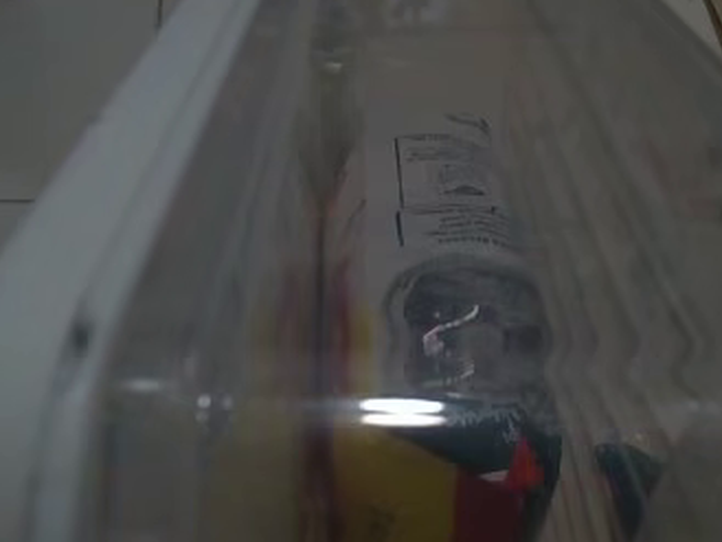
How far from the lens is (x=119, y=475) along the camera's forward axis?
4.17 inches

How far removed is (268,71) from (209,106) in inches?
1.00

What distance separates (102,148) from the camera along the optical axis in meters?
0.100

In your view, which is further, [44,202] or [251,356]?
[251,356]

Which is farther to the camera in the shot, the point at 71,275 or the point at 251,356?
the point at 251,356

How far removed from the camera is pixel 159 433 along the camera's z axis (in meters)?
0.109

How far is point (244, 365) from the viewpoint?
0.381 feet

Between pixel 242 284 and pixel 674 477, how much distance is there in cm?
5.8

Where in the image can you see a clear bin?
(393, 455)

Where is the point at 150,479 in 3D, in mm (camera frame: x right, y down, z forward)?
(-26, 26, 110)

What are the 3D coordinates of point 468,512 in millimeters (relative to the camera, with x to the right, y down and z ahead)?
(12, 26, 94)

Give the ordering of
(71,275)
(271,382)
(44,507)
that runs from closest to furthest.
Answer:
1. (71,275)
2. (44,507)
3. (271,382)

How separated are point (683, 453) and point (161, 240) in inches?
2.21

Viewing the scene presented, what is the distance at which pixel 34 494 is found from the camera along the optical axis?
9.7cm

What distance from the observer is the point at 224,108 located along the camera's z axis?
0.114 m

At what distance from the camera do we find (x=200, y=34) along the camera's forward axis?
0.133 m

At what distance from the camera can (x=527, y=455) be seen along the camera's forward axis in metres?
0.090

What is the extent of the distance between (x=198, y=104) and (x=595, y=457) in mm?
62
